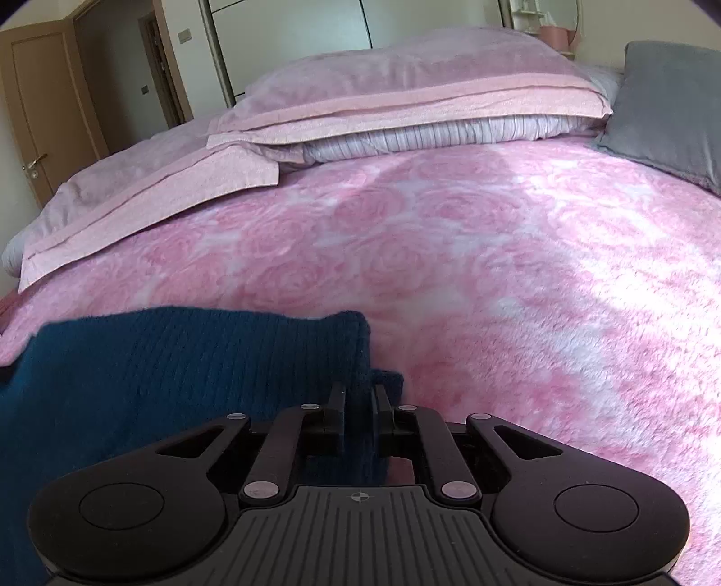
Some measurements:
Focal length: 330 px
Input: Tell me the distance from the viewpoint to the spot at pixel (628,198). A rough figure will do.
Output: 12 inches
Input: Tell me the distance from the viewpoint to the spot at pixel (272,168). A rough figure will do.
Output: 20 inches
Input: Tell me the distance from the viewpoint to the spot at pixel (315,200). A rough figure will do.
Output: 18 inches
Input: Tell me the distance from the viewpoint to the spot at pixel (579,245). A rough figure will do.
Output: 10 inches
